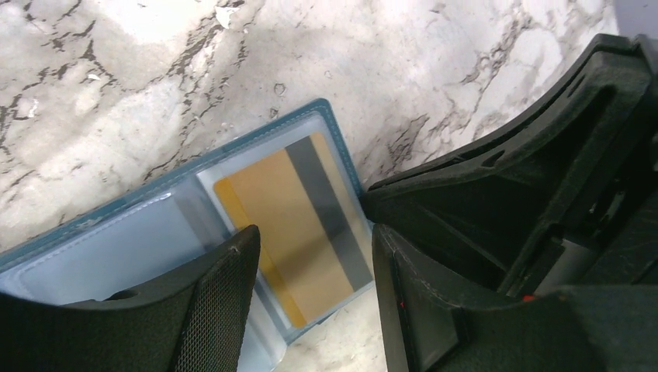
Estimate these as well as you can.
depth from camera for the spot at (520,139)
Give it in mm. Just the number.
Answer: 112
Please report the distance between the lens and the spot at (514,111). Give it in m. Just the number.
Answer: 0.265
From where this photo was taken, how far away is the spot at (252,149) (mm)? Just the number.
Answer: 148
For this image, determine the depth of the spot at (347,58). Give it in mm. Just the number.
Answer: 176
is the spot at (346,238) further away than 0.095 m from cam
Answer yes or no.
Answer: yes
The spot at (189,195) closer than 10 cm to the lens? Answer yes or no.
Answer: no
